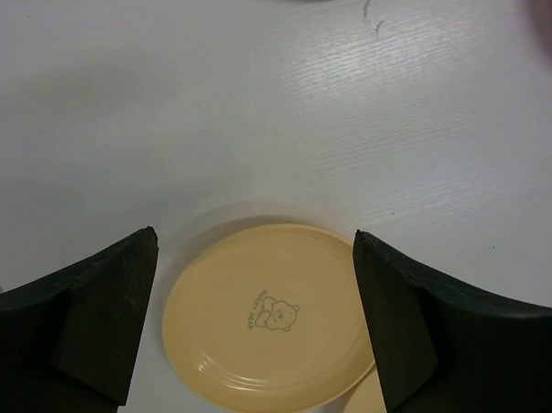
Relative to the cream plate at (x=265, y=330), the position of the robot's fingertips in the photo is higher.
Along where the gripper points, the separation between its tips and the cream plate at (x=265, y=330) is 0.034 meters.
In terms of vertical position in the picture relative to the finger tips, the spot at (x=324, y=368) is further down.
